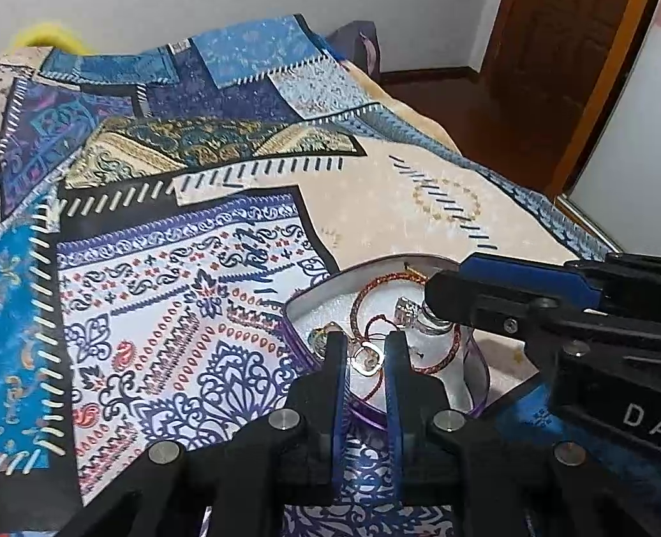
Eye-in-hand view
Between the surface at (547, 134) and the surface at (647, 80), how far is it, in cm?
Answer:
91.5 centimeters
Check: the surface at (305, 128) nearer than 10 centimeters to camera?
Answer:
Nope
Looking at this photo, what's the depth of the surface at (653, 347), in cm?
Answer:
7.2 centimeters
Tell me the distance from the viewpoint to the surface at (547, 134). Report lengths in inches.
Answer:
63.1 inches
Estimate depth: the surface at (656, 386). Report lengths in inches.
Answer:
2.2 inches
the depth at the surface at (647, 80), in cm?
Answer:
71.6 centimeters
